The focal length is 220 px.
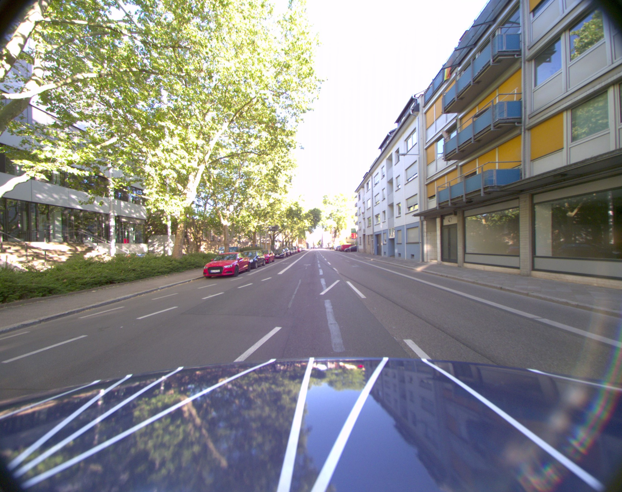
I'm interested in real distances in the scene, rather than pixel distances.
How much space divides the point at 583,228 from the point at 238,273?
20.3m

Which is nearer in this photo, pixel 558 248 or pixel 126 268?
pixel 126 268

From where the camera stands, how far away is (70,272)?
8899 millimetres

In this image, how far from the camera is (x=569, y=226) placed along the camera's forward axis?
1269 cm

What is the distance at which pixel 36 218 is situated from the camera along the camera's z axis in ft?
58.4

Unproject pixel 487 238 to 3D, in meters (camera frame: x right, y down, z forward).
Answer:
(10.21, -0.60, 12.75)

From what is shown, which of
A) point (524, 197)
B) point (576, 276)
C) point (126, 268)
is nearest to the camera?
point (576, 276)

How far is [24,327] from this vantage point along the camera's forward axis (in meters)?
5.19

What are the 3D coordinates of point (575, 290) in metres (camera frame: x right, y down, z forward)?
(8.50, 1.34, 7.05)

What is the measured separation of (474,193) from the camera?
32.7 ft

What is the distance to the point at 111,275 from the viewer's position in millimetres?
9623

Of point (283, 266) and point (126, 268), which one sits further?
point (283, 266)

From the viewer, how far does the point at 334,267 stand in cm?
1688

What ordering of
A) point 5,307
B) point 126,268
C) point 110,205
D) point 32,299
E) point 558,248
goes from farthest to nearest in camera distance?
point 110,205 → point 558,248 → point 126,268 → point 32,299 → point 5,307

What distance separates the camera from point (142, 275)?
11018 mm

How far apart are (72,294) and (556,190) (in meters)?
17.8

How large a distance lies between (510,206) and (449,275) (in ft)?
13.1

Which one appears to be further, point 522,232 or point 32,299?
point 522,232

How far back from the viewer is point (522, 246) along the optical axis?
913cm

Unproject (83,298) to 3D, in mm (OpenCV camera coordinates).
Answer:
(-8211, 1795, 7843)

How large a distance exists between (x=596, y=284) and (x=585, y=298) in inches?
62.2

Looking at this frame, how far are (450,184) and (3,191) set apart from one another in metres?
17.5

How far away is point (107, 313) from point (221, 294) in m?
3.21
